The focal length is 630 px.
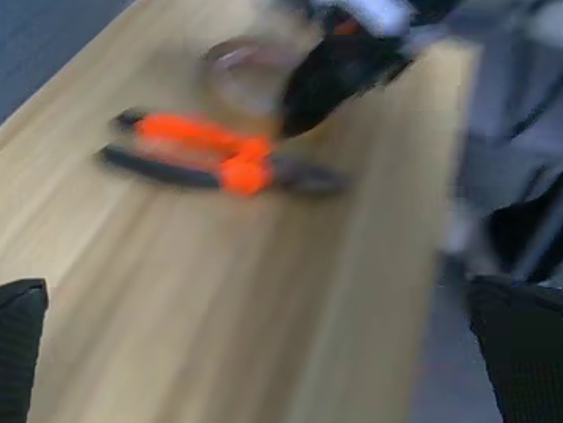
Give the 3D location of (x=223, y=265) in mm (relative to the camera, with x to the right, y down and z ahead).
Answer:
(-32, 30, 334)

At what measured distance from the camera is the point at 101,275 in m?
0.31

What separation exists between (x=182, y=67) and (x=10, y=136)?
13.8 centimetres

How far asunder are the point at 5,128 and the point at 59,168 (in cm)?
4.9

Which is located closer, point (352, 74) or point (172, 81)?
point (352, 74)

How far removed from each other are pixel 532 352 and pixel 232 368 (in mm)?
220

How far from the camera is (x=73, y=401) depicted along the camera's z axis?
0.26 meters

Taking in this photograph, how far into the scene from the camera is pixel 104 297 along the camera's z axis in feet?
1.00

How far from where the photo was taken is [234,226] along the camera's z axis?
355 mm

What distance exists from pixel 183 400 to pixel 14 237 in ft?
0.42

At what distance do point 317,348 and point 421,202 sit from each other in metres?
0.14

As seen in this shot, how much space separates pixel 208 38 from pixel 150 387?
0.30 metres

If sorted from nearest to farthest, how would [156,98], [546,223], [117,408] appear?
[117,408]
[156,98]
[546,223]

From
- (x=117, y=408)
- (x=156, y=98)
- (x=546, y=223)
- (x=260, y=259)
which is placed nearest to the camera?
(x=117, y=408)

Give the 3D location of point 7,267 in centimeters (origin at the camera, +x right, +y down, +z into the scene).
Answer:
(-14.0, 2.9, 30.4)

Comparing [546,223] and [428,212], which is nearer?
[428,212]

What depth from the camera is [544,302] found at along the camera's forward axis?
0.09 metres

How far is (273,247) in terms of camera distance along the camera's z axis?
35.0cm

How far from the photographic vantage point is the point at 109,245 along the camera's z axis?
327mm

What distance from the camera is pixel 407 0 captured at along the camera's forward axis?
1.126ft

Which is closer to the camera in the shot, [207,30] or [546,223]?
[207,30]

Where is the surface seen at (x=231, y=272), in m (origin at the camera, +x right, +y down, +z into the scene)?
(-0.028, 0.033, 0.332)

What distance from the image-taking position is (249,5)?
0.53 metres
